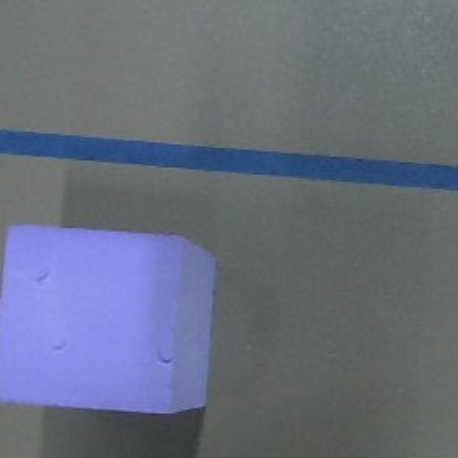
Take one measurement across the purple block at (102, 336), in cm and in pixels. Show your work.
Actual size ≈ 6.3 cm
Edges: (97, 409), (110, 231)
Size in the image = √((110 − 97)² + (409 − 231)²) = 178 px
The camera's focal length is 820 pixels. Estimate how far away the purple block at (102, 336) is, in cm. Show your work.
Distance = focal length × actual size ÷ size in the image = 820 × 6.3 ÷ 178 = 29.0 cm
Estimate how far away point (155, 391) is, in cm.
29.0
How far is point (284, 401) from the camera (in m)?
0.362
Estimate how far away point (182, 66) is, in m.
0.379
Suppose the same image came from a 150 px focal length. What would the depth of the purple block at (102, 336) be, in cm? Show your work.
Distance = focal length × actual size ÷ size in the image = 150 × 6.3 ÷ 178 = 5.3 cm
